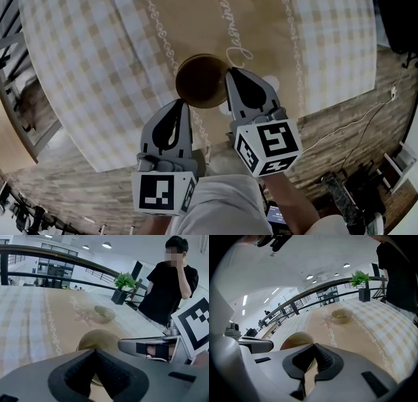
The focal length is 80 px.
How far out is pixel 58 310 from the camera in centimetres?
33.6

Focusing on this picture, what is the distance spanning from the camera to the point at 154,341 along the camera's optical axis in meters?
0.13

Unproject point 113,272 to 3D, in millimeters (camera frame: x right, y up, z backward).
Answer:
(118, 542, -892)

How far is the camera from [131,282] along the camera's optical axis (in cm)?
56.4

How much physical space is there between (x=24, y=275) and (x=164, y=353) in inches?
35.73

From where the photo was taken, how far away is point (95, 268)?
2.434 ft

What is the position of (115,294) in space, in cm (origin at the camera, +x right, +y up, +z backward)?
(10.1, 20.6, -70.9)

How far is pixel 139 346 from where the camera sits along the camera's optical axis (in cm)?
15.2

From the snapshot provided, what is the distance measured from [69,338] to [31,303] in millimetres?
255

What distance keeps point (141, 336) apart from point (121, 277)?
430 mm

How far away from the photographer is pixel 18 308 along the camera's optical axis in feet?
0.74

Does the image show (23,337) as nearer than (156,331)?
Yes

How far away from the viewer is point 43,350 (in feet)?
0.60

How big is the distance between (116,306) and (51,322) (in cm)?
51.4

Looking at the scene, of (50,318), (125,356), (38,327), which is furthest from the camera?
(50,318)

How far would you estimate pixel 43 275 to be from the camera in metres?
0.53

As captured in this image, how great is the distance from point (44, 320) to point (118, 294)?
58.5 centimetres

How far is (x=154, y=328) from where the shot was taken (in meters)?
0.62

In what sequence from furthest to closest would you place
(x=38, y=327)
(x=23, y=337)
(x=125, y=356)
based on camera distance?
(x=38, y=327) → (x=23, y=337) → (x=125, y=356)

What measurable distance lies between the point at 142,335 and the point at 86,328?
323 mm

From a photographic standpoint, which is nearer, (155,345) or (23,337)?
(155,345)

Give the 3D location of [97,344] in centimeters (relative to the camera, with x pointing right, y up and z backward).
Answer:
(-1.7, -6.3, -19.9)

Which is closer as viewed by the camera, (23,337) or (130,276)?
(23,337)
